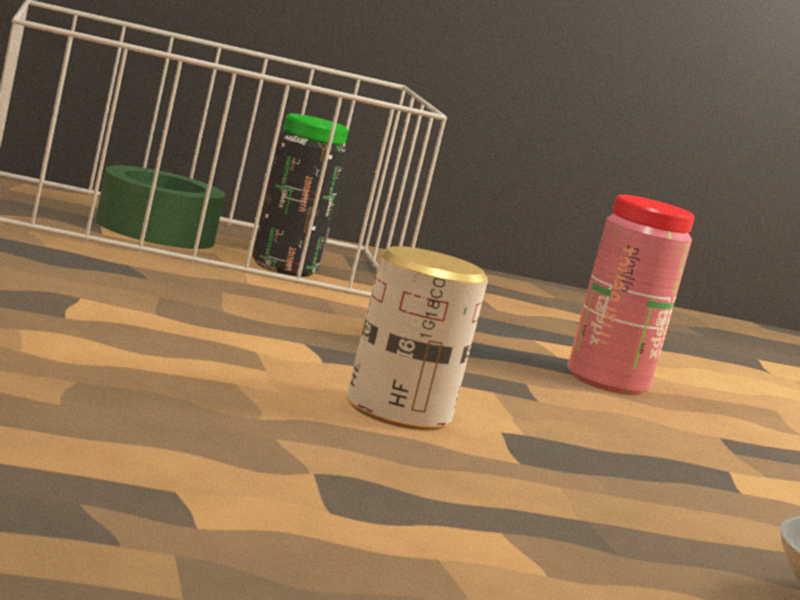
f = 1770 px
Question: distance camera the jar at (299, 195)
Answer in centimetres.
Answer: 156.3

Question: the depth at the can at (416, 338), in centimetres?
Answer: 116.5

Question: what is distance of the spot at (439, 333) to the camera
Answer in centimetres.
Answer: 116.6

